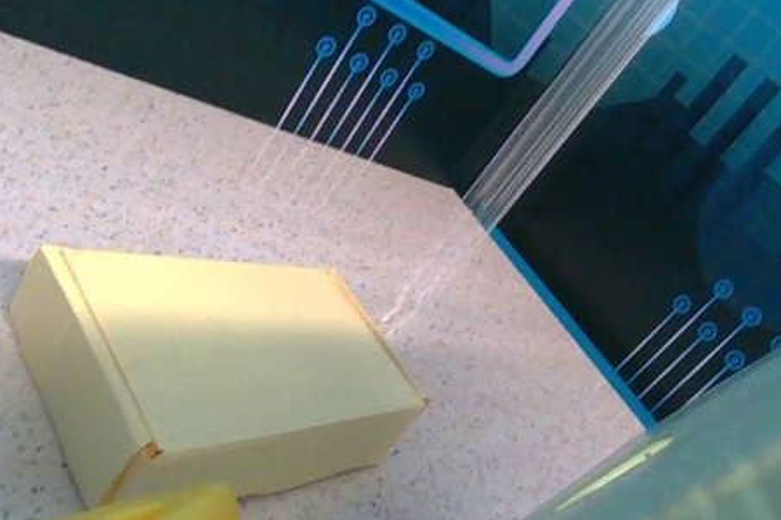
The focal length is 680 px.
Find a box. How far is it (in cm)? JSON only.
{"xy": [181, 371], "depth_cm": 25.2}
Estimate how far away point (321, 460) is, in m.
0.298
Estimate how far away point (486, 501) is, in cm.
38.0
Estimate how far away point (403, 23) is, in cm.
59.7
